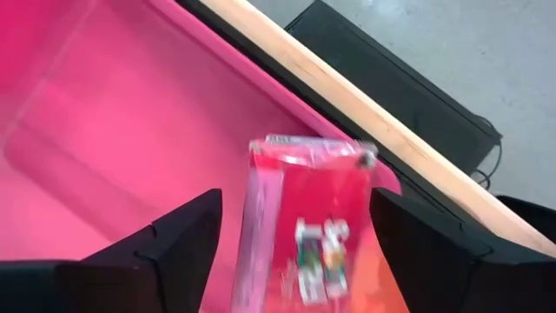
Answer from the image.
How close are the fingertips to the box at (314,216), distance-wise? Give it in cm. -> About 1.7 cm from the box at (314,216).
